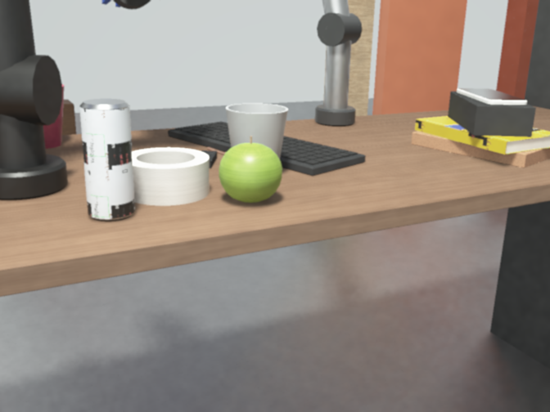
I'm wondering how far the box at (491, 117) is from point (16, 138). Roughly 72.1 centimeters.
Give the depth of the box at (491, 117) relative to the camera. 101.9 centimeters from the camera.
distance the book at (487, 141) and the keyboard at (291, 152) About 33.0 centimeters apart.
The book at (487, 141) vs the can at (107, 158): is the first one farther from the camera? yes
